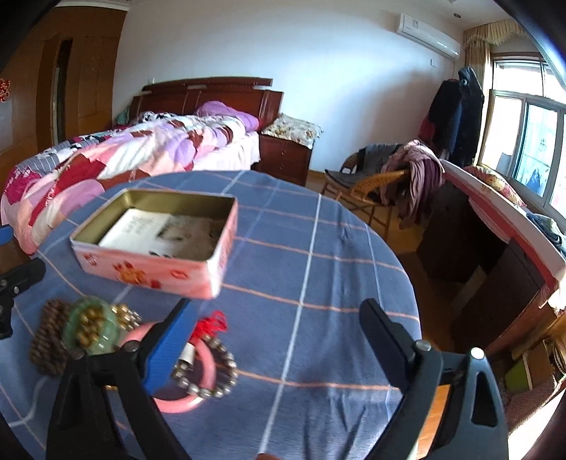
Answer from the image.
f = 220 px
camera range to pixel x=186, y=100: 191.8 cm
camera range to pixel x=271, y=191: 41.9 cm
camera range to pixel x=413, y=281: 119.3 cm
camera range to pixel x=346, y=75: 168.7 cm
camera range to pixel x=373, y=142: 203.3 cm
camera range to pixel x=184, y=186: 39.0 cm
